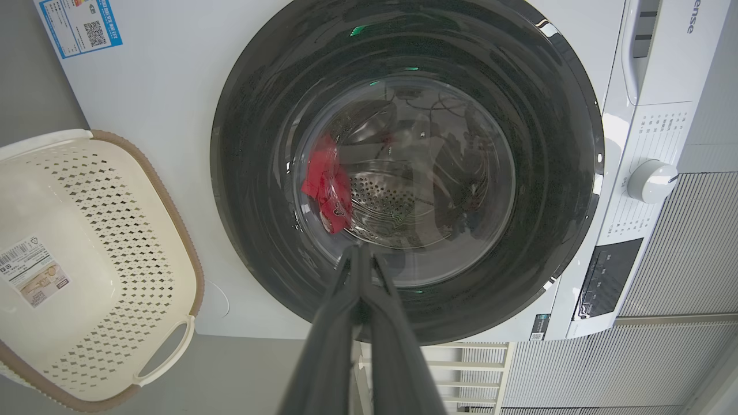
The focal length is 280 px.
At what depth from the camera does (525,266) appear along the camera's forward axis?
1.166 feet

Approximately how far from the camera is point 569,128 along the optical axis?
0.943 ft

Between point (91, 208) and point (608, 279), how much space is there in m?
0.740

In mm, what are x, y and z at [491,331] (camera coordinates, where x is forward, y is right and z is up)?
(439, 193, -206)

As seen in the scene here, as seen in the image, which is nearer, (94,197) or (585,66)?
(585,66)

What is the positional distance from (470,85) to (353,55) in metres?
0.133

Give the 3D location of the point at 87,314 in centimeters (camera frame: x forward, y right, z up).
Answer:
(36.9, -38.0, -15.6)

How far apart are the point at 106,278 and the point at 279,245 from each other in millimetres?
266

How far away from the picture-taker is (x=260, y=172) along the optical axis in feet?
1.165

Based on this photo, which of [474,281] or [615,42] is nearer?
[615,42]

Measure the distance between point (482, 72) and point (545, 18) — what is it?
0.223 feet

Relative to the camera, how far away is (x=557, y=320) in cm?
42.5

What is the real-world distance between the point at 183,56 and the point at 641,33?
489 millimetres

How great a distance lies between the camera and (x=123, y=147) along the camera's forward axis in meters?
0.337

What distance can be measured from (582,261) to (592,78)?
24.2 centimetres

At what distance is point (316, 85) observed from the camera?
31.7cm

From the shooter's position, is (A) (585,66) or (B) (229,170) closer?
(A) (585,66)

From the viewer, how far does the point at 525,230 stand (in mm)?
350

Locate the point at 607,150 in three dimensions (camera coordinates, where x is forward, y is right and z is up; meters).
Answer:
(0.322, 0.280, 0.057)

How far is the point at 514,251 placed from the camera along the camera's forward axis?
36.1 cm

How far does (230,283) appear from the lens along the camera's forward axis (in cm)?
49.7
